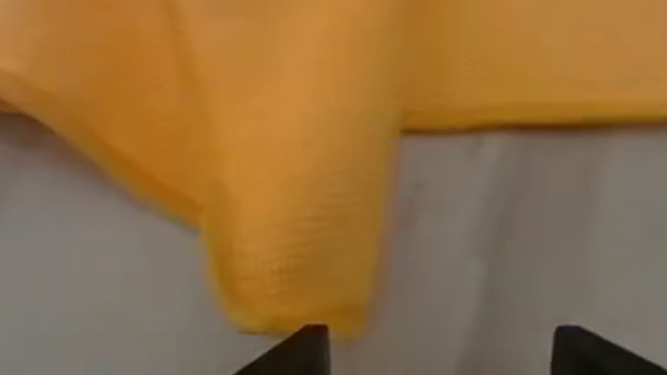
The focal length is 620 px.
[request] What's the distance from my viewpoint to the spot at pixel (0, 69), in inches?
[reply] 5.5 inches
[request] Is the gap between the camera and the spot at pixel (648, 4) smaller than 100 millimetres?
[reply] Nope
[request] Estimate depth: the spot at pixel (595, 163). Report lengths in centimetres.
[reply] 14.6 centimetres
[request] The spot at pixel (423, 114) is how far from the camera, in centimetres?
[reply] 15.2 centimetres
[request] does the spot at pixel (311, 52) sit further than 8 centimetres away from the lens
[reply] Yep
